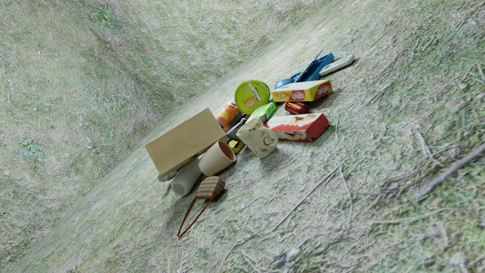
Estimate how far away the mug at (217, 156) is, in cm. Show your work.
Edges: (200, 169), (230, 147)
Real size across the line of sight ≈ 12.3 cm
Apparent size = sqrt((230 - 200)^2 + (169 - 147)^2) = 37 px
Focal length ≈ 350 px
Depth = focal length * real size / apparent size = 350 * 12.3 / 37 = 116.4 cm
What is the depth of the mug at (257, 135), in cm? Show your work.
Edges: (244, 123), (273, 151)
Real size across the line of sight ≈ 11.2 cm
Apparent size = sqrt((273 - 244)^2 + (151 - 123)^2) = 40 px
Depth = focal length * real size / apparent size = 350 * 11.2 / 40 = 98.0 cm
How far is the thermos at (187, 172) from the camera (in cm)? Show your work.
Edges: (203, 154), (172, 191)
Real size across the line of sight ≈ 17.3 cm
Apparent size = sqrt((203 - 172)^2 + (191 - 154)^2) = 48 px
Depth = focal length * real size / apparent size = 350 * 17.3 / 48 = 126.1 cm
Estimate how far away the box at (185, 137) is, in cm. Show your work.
Edges: (153, 162), (218, 122)
Real size across the line of sight ≈ 25.8 cm
Apparent size = sqrt((218 - 153)^2 + (162 - 122)^2) = 76 px
Depth = focal length * real size / apparent size = 350 * 25.8 / 76 = 118.8 cm
